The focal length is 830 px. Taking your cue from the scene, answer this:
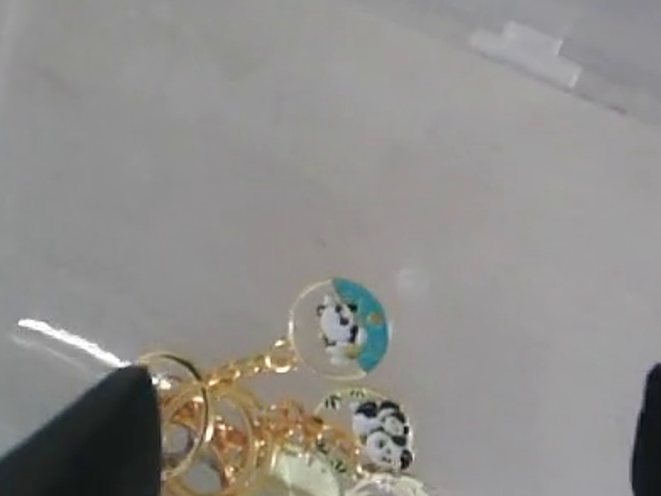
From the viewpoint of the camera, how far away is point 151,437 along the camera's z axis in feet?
0.39

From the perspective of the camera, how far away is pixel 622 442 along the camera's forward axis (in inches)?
9.32

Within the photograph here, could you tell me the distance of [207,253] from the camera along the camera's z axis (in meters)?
0.27

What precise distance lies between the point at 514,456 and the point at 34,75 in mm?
195

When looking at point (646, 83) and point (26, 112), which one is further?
point (26, 112)

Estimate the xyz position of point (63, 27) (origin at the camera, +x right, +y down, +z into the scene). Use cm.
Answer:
(-8.7, -7.2, 28.1)

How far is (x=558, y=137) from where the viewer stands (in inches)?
9.46

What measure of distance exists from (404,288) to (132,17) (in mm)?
125

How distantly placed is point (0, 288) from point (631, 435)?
20.3 centimetres

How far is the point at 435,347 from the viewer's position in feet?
0.82

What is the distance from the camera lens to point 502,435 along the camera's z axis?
0.24 m

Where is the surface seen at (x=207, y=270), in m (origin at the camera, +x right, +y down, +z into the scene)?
(-0.039, 0.007, 0.268)

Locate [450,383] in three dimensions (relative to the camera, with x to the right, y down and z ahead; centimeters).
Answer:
(3.6, 4.0, 24.9)

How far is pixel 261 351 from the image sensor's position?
264 mm

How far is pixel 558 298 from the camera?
0.790 feet

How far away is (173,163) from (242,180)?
0.94 inches

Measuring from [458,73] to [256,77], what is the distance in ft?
0.21

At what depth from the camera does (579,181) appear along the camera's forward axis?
0.24m

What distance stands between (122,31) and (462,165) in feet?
0.39
